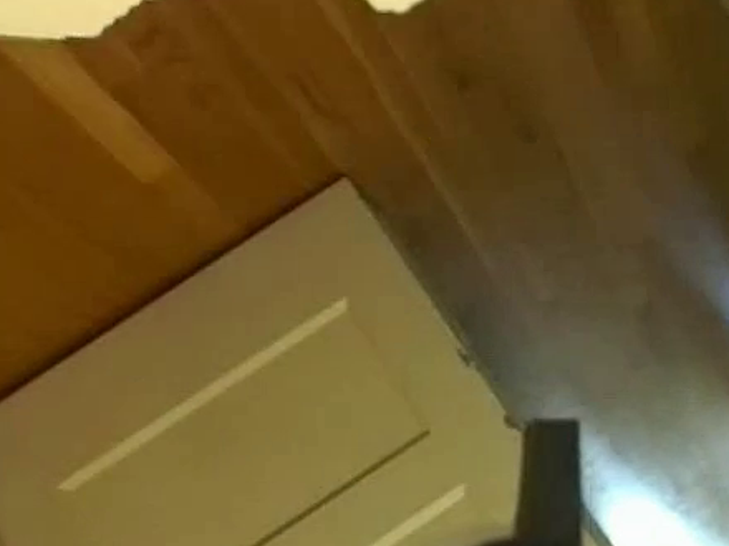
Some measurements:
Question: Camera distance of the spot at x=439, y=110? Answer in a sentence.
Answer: The spot at x=439, y=110 sits about 1.74 metres away.

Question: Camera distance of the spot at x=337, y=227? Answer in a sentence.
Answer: The spot at x=337, y=227 sits about 1.73 metres away.

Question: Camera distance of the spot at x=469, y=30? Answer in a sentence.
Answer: The spot at x=469, y=30 sits about 1.66 metres away.

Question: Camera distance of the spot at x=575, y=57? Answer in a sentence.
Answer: The spot at x=575, y=57 sits about 1.80 metres away.

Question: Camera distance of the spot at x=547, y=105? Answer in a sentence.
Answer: The spot at x=547, y=105 sits about 1.84 metres away.

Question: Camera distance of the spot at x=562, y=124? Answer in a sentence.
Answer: The spot at x=562, y=124 sits about 1.89 metres away.

